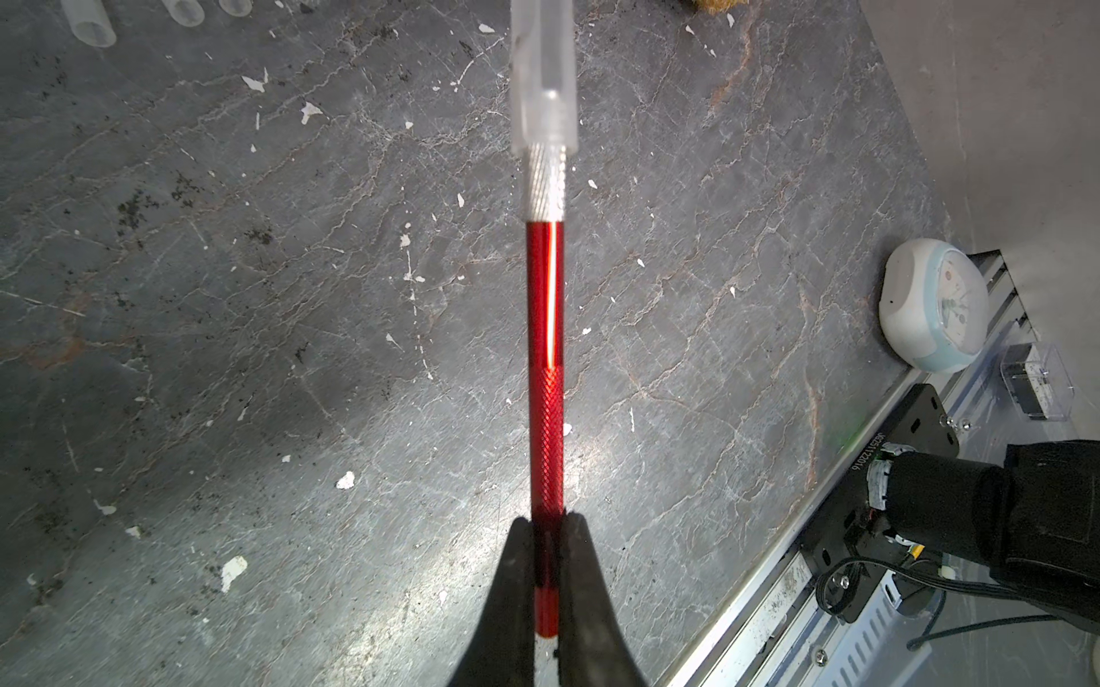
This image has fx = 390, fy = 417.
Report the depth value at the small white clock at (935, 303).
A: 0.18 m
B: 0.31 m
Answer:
B
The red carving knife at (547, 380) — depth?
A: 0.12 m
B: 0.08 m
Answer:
B
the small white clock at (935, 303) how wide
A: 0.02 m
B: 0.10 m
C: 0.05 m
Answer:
B
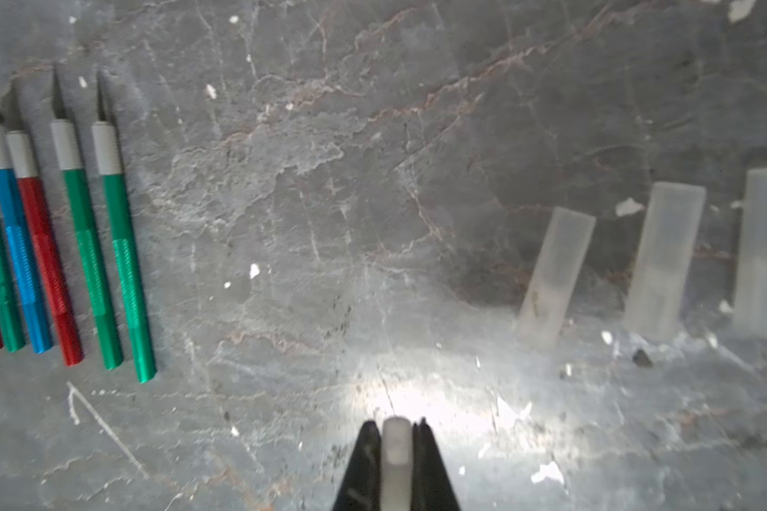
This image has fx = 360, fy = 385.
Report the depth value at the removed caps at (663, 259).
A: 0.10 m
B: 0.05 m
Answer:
A
